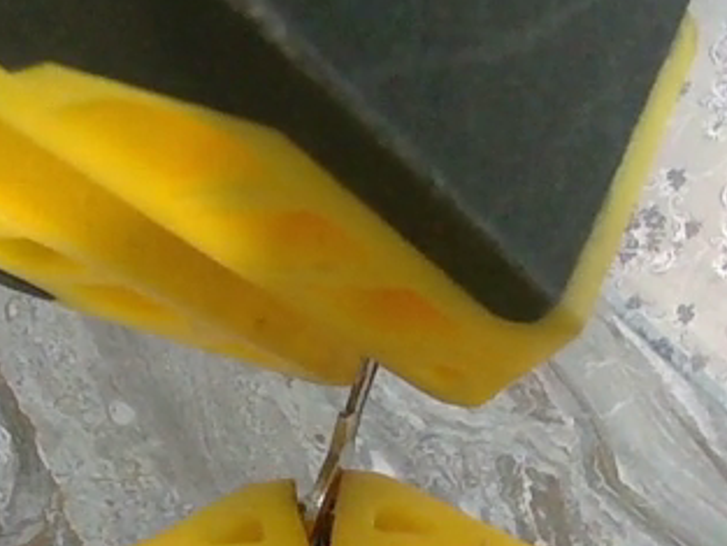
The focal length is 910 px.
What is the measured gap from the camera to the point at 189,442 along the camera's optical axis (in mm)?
352

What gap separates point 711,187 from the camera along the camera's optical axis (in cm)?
54.3

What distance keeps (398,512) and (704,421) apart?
487 mm

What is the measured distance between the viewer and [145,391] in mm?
359

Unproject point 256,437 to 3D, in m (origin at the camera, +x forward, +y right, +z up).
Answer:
(0.370, -0.043, -0.065)

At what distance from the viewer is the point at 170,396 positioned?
0.363m

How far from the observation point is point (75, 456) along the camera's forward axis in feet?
1.059

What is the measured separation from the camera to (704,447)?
51.3cm

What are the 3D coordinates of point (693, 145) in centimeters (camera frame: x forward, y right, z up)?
(54.4, 19.5, 7.7)

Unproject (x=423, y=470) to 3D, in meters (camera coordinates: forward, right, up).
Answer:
(0.399, 0.025, -0.083)

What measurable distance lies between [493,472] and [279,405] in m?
0.103

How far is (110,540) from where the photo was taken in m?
0.307

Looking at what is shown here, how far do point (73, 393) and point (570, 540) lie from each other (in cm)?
22.2

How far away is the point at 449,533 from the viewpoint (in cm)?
8.1

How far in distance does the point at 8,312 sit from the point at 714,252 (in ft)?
1.312

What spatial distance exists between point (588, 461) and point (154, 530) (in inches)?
9.04

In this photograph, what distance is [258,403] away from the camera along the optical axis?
0.384 meters

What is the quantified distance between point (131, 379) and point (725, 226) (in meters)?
0.361
